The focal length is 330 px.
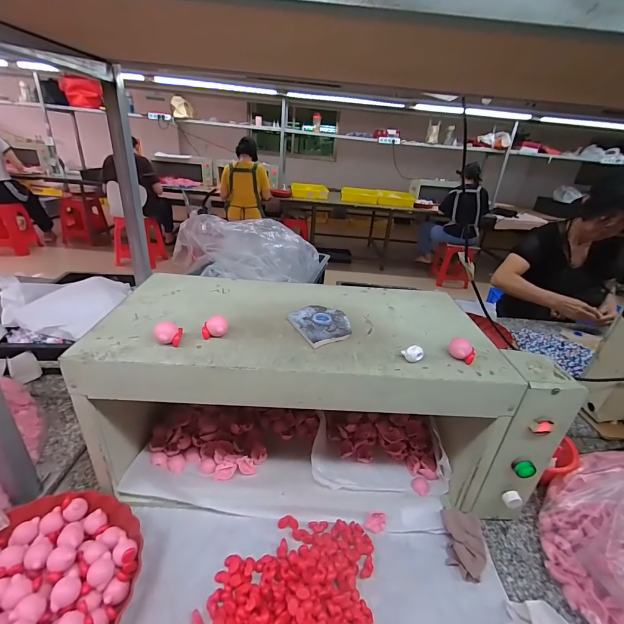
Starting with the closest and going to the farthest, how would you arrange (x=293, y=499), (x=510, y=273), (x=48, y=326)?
(x=293, y=499)
(x=48, y=326)
(x=510, y=273)

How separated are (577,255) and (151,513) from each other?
162.7 centimetres

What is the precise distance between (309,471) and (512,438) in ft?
1.059

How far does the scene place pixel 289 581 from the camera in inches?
17.55

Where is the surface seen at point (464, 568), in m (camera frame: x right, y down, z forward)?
(0.220, 0.371, 0.482)

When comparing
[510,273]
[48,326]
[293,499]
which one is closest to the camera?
[293,499]

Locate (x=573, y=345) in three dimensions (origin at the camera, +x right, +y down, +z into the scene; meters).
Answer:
(0.792, 0.102, 1.011)

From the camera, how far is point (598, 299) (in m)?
1.374

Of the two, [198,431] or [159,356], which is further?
[198,431]

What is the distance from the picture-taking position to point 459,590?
0.469 meters

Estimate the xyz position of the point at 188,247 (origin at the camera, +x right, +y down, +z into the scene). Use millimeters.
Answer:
(-404, -210, 1094)

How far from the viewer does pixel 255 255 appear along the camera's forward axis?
1.072 meters

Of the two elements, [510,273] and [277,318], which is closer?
[277,318]

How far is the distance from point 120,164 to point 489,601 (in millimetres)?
997

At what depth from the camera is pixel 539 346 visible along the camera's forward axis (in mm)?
1020

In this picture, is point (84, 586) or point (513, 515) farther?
point (513, 515)

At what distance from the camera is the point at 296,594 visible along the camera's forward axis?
420mm

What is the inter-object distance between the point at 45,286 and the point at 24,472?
585 mm

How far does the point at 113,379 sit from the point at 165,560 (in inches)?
10.78

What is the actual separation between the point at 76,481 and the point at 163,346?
13.72 inches

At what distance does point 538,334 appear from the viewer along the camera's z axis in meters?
1.112

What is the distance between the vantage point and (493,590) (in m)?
0.464

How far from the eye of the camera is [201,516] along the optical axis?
530mm
